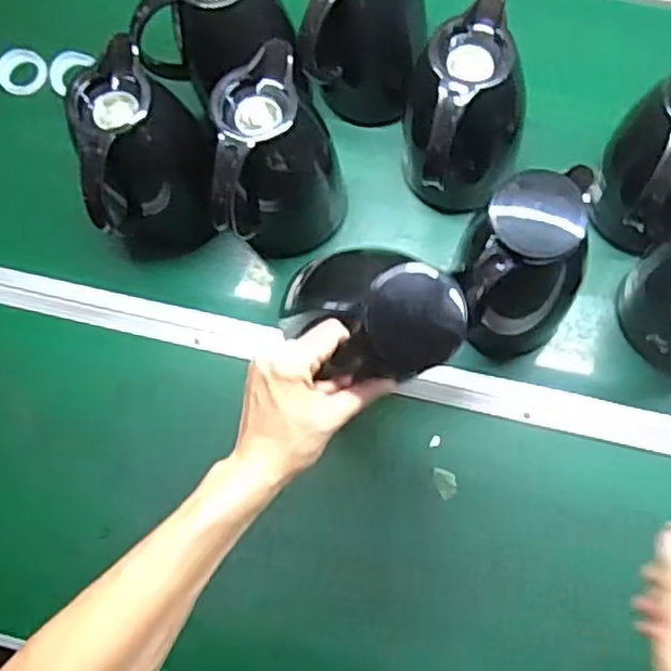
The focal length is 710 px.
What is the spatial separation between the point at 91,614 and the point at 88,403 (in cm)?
40.2

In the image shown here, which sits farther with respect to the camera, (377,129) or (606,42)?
(377,129)

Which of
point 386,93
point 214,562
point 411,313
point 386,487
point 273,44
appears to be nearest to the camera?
point 214,562

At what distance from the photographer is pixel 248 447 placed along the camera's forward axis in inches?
20.17

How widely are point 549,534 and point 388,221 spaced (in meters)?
0.39

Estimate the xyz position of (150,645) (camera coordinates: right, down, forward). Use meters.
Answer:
(-0.111, 0.189, 0.440)

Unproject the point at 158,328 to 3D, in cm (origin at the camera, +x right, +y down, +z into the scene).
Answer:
(-18.8, -0.6, 79.5)

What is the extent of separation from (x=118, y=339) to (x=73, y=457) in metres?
0.14

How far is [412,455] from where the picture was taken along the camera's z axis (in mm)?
740

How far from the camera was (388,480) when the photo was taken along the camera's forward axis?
2.424ft

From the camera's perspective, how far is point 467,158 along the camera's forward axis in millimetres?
750

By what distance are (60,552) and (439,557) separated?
0.40 meters

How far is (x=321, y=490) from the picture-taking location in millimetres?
737

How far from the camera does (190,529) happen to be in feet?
1.53

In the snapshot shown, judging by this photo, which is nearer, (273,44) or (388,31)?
(273,44)

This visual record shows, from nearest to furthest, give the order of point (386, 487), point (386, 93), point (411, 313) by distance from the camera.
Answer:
point (411, 313) < point (386, 487) < point (386, 93)

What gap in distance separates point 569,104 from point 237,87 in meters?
0.39

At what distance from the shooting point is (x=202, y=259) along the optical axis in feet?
2.80

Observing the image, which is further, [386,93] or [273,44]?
[386,93]

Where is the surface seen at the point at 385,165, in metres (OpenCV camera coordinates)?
(0.064, -0.204, 0.867)

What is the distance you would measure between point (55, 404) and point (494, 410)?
0.47 meters

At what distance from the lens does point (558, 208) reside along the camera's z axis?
57.1cm

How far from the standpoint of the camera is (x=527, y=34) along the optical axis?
0.77m
